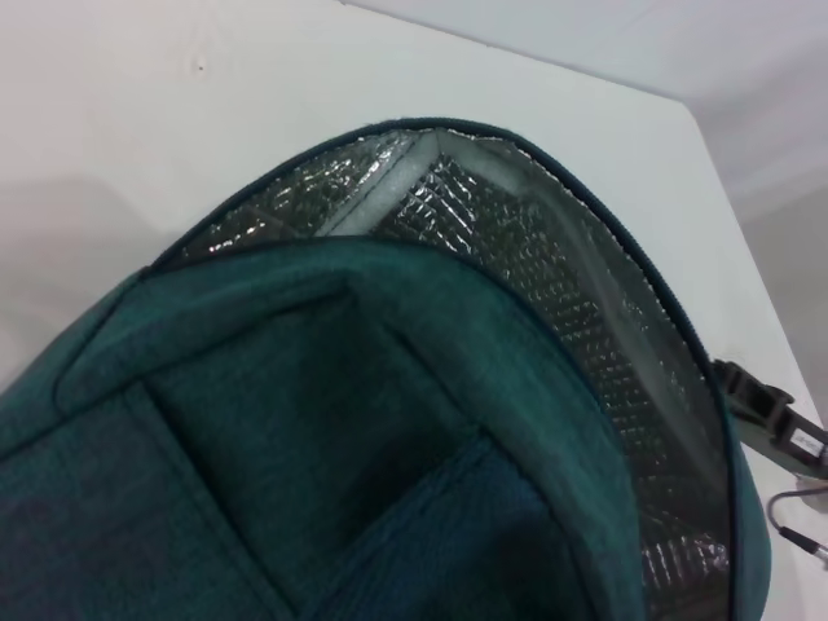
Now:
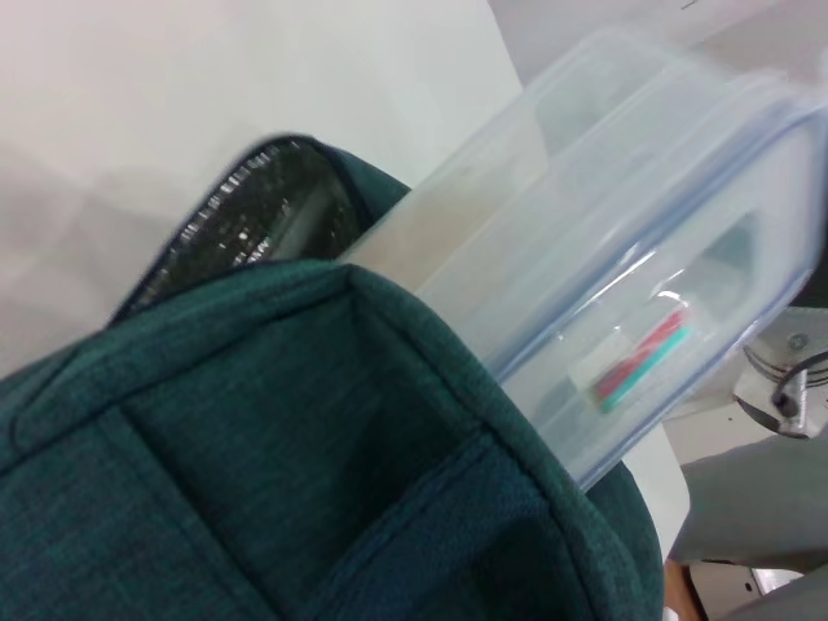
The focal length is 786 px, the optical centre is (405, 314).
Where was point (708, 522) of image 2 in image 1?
out of view
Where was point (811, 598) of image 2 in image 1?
out of view
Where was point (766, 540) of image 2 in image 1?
out of view
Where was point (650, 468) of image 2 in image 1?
out of view
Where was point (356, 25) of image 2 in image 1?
[565, 147]
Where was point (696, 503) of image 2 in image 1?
out of view
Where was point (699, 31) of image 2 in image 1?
out of view
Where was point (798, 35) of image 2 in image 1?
out of view
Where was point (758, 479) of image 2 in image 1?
out of view
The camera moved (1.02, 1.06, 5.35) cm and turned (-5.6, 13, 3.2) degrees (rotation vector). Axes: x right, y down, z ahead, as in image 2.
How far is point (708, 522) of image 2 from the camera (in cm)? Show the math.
Same point in image 1: out of view, so can't triangulate
Depth by eye ≈ 89.8 cm
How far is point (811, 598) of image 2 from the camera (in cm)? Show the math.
Same point in image 1: out of view, so can't triangulate
Depth by eye ≈ 75.9 cm
